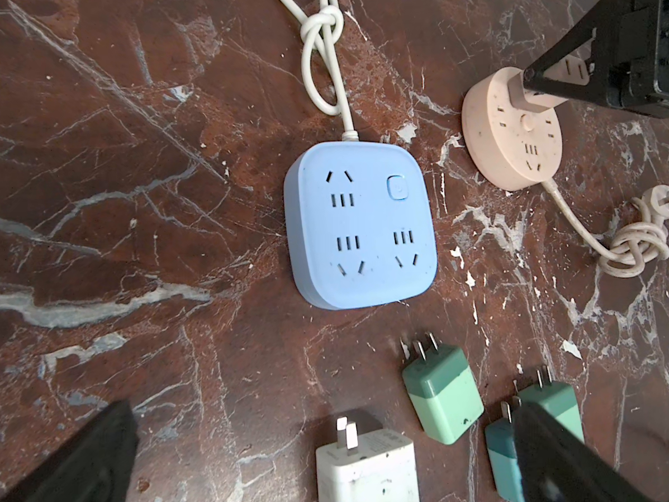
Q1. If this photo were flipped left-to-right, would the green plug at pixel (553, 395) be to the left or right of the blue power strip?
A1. left

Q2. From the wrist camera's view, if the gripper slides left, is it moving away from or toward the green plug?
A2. away from

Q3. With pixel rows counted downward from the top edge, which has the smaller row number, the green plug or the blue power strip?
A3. the blue power strip

